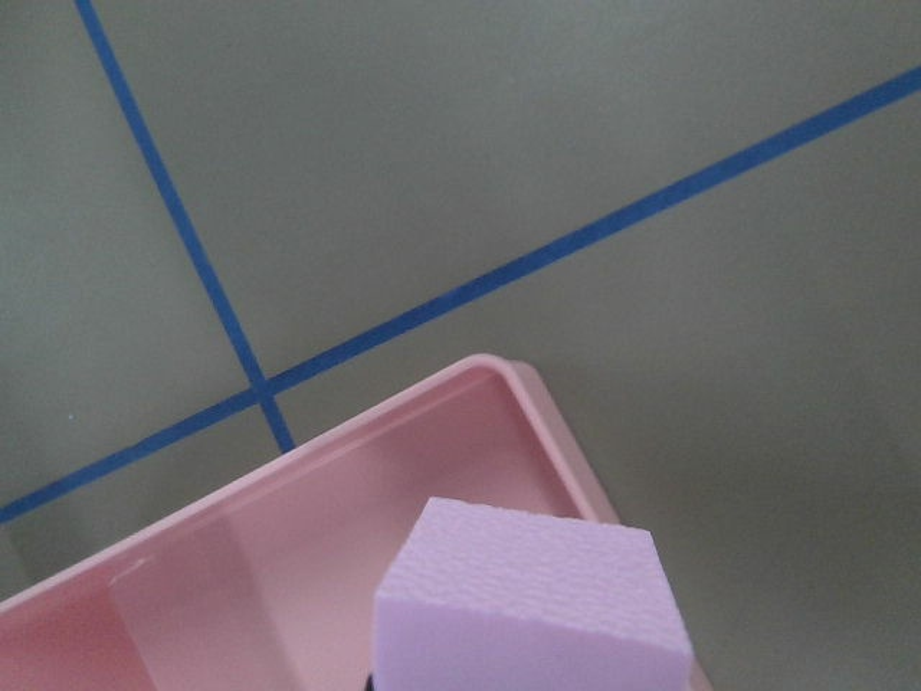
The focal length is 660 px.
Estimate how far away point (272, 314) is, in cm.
38.0
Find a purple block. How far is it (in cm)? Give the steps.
Location: (497, 598)
Endpoints: (377, 594), (671, 594)
Apparent span = 671 − 377 = 294 px
Real span ≈ 5.3 cm
Distance from the camera = focal length × real span / apparent span = 660 × 5.3 / 294 = 11.9 cm
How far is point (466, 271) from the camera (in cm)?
35.3
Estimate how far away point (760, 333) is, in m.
0.323
